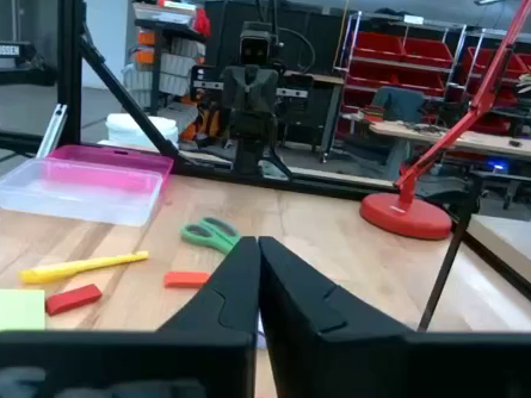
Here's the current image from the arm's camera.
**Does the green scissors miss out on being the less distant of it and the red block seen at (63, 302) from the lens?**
Yes.

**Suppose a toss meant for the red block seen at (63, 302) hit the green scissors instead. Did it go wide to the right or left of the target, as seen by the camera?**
Right.

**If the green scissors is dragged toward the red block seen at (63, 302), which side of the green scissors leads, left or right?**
Left.

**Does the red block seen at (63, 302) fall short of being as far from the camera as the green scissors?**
Yes.

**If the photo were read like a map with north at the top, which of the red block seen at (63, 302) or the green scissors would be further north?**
The green scissors.

